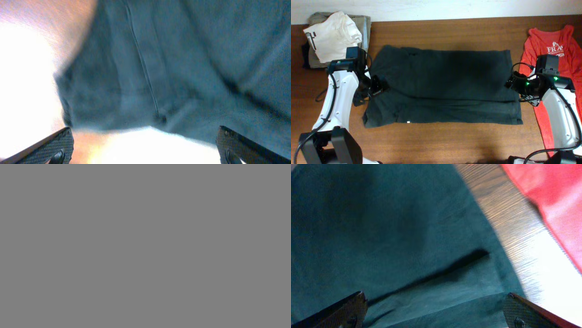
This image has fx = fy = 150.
Question: Give me the direct distance from the spot at pixel [462, 296] to the red shirt at pixel [550, 201].
Answer: Roughly 16.8 centimetres

Question: dist the spot at pixel [432, 184] to the spot at pixel [314, 267]?
Answer: Roughly 28.5 centimetres

Question: Measure the straight-line distance from the spot at pixel [478, 175] to the spot at pixel [478, 211].
Answer: Roughly 4.4 centimetres

Question: So is the red shirt at pixel [550, 201] further from the camera than 39 centimetres, would you say? True or false?
Answer: False

